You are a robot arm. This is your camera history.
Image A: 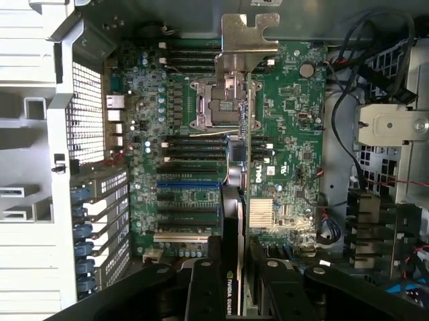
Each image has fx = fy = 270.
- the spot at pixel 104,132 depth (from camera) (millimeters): 347
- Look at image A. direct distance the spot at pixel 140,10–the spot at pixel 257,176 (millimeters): 258
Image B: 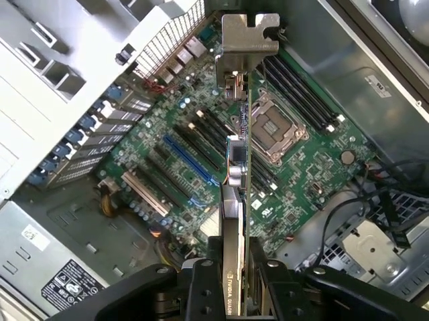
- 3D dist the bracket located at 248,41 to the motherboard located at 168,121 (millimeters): 279
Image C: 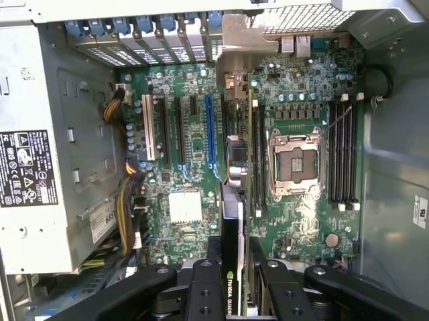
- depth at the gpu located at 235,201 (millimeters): 146
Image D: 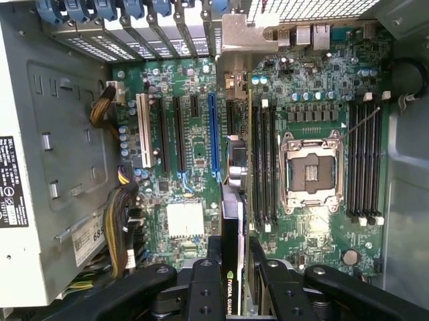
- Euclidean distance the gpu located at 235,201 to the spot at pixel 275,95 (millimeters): 202
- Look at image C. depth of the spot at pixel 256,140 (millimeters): 356
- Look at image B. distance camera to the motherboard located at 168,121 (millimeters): 380
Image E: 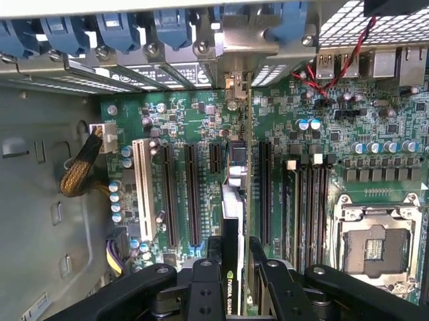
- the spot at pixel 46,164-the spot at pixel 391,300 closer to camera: spot at pixel 391,300
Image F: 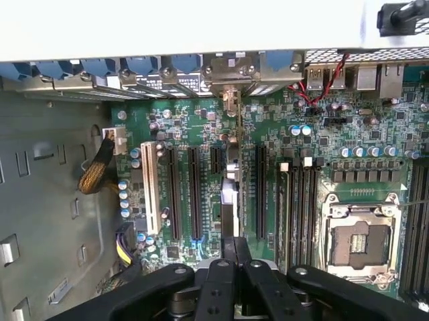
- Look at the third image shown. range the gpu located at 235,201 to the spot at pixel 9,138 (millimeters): 198
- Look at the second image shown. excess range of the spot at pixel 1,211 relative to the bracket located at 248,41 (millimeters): 134
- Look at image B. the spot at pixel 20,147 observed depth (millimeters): 409
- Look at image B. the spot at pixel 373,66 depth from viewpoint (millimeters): 252
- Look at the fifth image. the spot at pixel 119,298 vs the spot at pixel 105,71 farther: spot at pixel 105,71
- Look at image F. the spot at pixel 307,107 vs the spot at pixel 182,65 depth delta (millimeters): 116
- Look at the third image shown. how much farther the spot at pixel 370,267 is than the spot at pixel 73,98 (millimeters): 110
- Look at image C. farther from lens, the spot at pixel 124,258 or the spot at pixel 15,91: spot at pixel 124,258
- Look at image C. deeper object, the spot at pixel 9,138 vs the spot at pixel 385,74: spot at pixel 385,74
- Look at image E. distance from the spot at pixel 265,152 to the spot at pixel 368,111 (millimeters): 88
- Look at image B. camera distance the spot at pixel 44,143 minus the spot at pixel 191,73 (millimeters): -130
